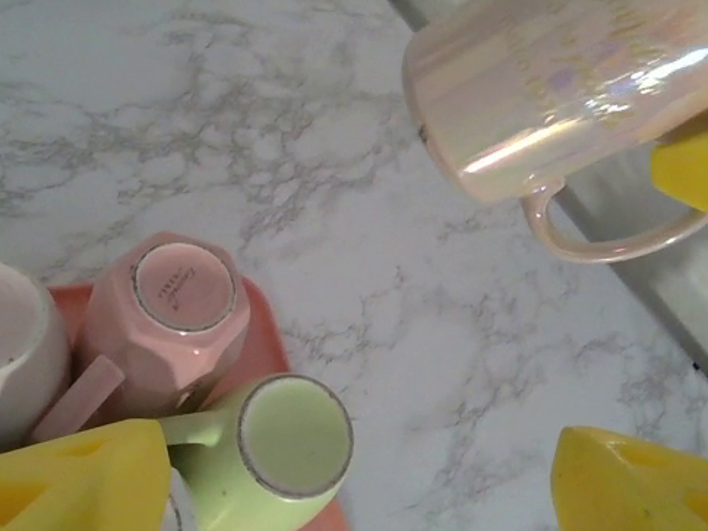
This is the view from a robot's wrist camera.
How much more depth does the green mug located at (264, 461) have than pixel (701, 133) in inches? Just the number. 1.3
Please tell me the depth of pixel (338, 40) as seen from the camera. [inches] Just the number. 24.2
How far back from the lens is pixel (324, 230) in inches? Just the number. 18.5
